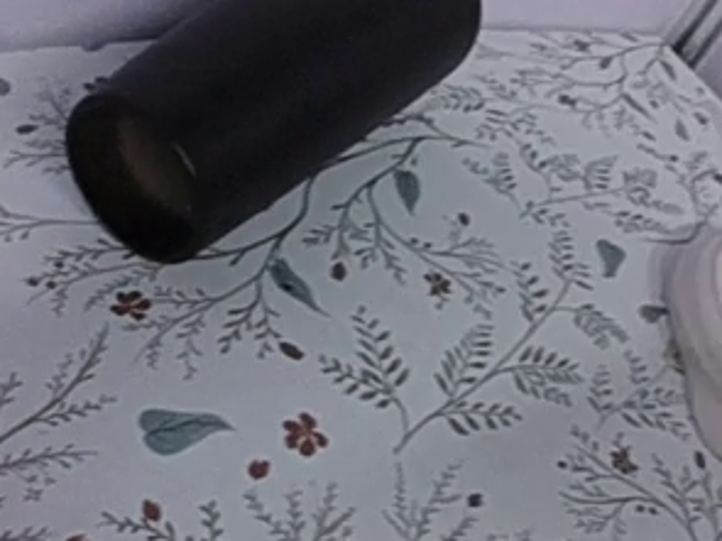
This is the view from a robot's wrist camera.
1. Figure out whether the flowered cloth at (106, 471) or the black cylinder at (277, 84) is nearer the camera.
The flowered cloth.
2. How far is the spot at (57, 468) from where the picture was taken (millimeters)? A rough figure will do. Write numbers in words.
Two hundred fifty-six millimetres.
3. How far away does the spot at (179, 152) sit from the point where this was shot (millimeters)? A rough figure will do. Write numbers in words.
Two hundred seventy-seven millimetres.
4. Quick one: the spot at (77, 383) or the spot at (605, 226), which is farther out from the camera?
The spot at (605, 226).
